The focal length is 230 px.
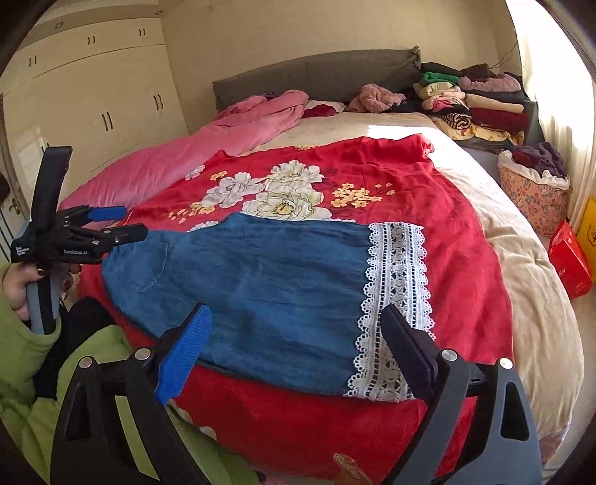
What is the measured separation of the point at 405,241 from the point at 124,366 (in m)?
0.27

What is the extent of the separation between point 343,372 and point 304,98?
1.95 metres

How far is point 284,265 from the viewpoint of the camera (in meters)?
0.27

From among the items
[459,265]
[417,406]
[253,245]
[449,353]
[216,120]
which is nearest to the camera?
[449,353]

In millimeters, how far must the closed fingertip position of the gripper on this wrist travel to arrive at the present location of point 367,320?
95

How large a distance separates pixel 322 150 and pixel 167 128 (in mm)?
2789

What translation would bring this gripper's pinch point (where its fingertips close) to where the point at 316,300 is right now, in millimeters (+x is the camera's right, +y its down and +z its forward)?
(20, 20, 96)

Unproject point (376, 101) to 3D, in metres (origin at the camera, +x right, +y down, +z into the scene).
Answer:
(0.597, -1.058, 1.368)

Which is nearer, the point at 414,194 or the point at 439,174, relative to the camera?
the point at 414,194

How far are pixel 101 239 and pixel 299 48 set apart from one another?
2509 millimetres

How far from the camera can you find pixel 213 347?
20.6 centimetres

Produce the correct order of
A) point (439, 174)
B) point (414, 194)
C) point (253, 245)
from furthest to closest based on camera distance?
point (439, 174)
point (414, 194)
point (253, 245)

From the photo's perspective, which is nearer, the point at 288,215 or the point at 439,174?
the point at 288,215

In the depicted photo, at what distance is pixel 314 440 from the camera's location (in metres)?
0.14

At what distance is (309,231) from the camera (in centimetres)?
30.0

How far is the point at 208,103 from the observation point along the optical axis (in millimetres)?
2320

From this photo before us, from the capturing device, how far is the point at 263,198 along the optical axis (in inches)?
17.53

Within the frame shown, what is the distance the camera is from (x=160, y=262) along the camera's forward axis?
0.33 metres

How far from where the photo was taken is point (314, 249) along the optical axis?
0.900ft

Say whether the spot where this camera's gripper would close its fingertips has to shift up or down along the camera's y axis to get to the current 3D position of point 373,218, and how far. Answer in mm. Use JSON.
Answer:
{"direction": "up", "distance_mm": 75}

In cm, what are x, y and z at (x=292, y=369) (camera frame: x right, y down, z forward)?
(-0.2, 10.7, 17.6)

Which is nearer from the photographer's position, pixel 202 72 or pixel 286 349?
pixel 286 349

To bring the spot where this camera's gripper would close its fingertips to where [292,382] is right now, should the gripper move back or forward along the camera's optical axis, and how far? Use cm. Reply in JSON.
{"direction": "forward", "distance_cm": 3.8}

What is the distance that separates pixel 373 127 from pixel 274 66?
1.54m

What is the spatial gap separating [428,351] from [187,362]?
10.1 centimetres

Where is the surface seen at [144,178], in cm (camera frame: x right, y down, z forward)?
(-53.2, -23.5, 65.3)

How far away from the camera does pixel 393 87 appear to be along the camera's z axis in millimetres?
1496
